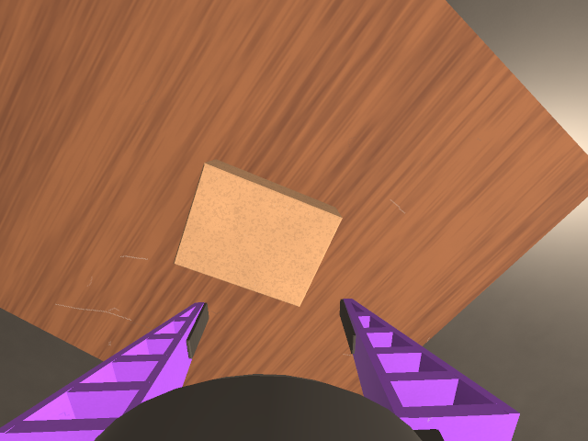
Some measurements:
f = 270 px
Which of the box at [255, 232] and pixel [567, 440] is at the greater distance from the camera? Pixel [567, 440]
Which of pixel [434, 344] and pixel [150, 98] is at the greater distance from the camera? Pixel [434, 344]
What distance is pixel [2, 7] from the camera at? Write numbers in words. Fourteen centimetres
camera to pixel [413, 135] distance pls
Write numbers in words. Seventeen centimetres
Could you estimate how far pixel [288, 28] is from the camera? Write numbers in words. Fifteen centimetres
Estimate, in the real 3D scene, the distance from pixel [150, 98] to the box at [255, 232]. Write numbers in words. Ten centimetres
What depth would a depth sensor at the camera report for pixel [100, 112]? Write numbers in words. Sixteen centimetres
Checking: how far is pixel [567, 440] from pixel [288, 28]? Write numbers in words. Forty-one centimetres
